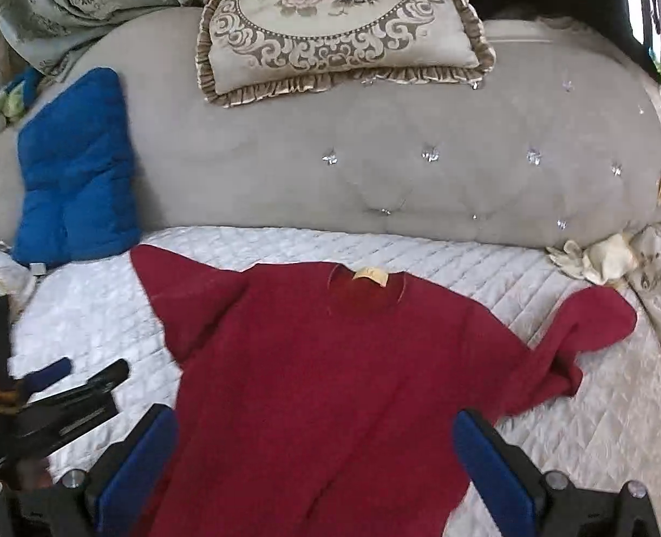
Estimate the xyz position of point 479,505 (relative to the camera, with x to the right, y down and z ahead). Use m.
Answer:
(0.125, 0.185, 0.195)

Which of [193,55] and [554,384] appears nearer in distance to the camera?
[554,384]

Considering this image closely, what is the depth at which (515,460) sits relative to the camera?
0.067m

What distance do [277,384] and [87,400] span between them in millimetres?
184

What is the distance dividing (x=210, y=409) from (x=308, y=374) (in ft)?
0.335

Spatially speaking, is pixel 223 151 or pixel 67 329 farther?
pixel 223 151

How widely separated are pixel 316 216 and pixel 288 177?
0.081 m

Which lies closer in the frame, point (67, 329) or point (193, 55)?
point (67, 329)

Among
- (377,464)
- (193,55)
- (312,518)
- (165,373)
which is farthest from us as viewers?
(193,55)

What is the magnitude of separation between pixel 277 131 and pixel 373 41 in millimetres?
217

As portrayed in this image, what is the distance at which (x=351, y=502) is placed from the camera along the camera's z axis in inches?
7.83

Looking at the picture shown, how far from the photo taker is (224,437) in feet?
0.819

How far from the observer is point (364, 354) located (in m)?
0.326

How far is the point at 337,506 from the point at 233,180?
0.544 meters

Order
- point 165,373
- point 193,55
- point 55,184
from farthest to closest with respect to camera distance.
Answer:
1. point 55,184
2. point 193,55
3. point 165,373

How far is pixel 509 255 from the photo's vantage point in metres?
0.472

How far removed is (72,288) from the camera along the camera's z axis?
0.519 metres

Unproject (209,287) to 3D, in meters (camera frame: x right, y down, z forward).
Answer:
(-0.152, 0.022, 0.396)

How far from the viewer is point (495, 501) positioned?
0.066m

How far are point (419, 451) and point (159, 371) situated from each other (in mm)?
304

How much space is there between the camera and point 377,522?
181 mm

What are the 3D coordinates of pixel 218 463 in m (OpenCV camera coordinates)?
(-0.092, 0.159, 0.226)

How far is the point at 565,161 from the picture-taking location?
1.277 feet
